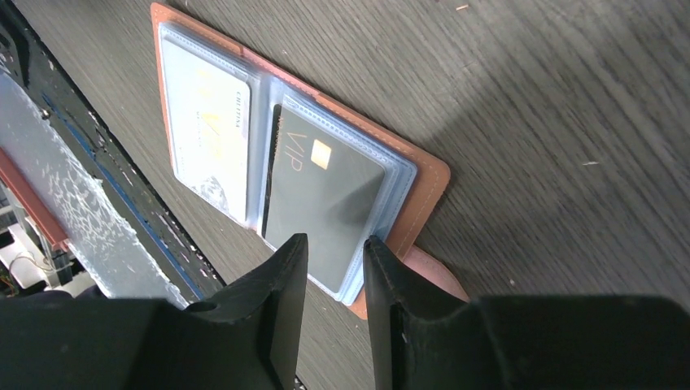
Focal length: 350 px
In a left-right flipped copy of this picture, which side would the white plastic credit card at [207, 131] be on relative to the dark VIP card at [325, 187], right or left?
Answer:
right
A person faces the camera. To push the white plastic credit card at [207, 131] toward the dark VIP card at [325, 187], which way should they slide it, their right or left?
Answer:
left
